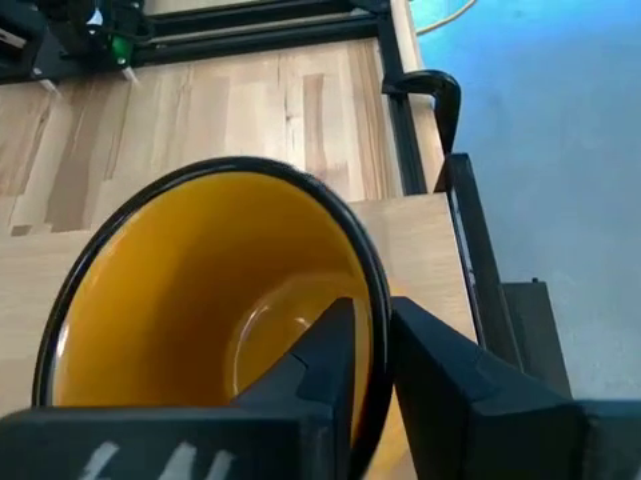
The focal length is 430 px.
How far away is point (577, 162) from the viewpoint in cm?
146.1

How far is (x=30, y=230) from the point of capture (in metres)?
0.460

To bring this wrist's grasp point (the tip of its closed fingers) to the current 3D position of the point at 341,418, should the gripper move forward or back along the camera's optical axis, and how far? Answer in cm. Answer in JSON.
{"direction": "back", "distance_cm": 4.1}

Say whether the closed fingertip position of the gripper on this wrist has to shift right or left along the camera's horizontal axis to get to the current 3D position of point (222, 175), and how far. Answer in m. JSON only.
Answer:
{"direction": "left", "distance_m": 0.044}

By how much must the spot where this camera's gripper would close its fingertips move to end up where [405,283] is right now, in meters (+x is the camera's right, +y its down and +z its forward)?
(0.032, 0.004, 0.122)

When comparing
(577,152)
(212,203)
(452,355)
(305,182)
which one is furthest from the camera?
(577,152)

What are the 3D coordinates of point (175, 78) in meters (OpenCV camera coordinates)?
(-0.181, -0.202, 0.545)

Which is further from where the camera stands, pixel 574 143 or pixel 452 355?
pixel 574 143

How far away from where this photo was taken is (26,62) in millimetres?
431

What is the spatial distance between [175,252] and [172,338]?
0.100ft

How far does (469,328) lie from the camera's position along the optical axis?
0.215 meters

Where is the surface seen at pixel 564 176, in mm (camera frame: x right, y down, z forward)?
(827, -215, 1441)

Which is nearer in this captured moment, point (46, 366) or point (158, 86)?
point (46, 366)

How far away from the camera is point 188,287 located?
15.5 cm

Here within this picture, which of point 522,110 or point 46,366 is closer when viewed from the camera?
point 46,366

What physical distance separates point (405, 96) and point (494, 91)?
1375 millimetres

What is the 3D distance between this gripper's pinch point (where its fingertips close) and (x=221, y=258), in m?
0.068

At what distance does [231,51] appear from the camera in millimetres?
550

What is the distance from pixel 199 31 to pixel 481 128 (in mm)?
1257

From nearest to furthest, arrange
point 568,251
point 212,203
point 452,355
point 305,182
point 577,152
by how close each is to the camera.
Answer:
point 452,355 < point 305,182 < point 212,203 < point 568,251 < point 577,152

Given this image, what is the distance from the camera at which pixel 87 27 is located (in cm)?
51.8

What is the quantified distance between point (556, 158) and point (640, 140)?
11.94 inches

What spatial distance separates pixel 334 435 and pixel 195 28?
625 mm

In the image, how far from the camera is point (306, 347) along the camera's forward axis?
7.6cm

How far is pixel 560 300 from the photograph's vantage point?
125.0 cm

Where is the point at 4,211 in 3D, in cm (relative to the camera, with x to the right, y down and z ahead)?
(-34.2, -3.1, 47.5)

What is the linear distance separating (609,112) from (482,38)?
0.592 metres
